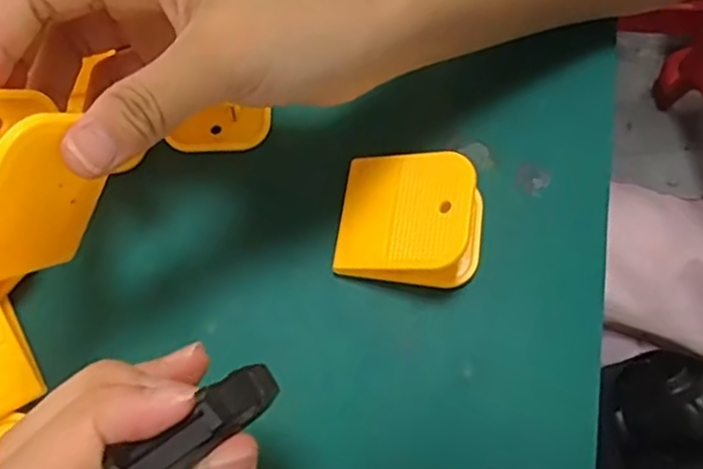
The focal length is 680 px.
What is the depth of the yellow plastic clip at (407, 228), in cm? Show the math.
Edges: (340, 219), (482, 219)
Physical span: about 5.4 cm
Span in pixels = 482 - 340 = 142 px
Distance from the camera = focal length * physical span / span in pixels = 680 * 5.4 / 142 = 25.9 cm
